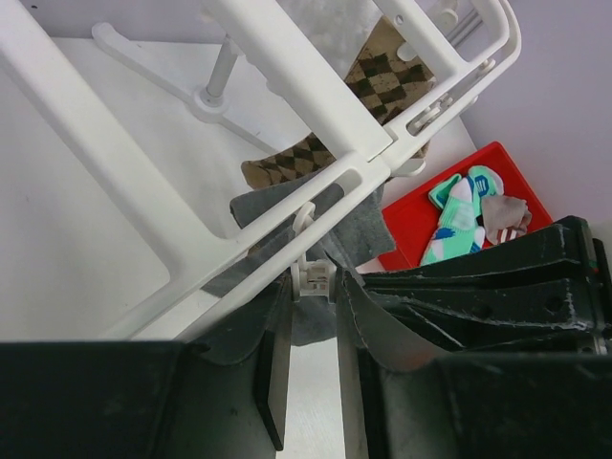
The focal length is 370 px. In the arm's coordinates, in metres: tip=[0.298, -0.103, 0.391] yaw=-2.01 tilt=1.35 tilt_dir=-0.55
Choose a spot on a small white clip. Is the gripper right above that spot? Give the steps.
Small white clip: pixel (316, 273)
Where the gripper would land: (313, 278)
Offset right in the picture ≈ -0.001 m
Offset up in the picture ≈ 0.000 m
Picture right, in the arm's axes = (cos(yaw), sin(yaw)) = (cos(-2.01), sin(-2.01)) = (-0.425, -0.905)
Picture up, in the arm's axes = (-sin(yaw), cos(yaw)) = (0.905, -0.425)
Move = offset right × picture right + offset up × picture up = -0.001 × (-0.425, -0.905) + 0.000 × (0.905, -0.425) = (0.000, 0.001) m
New position = tip + move = (0.298, -0.103) + (0.000, 0.001) = (0.298, -0.102) m
Length of the move = √(0.000² + 0.001²) = 0.001 m
Lined up (within 0.02 m)? 0.001 < 0.02, so yes
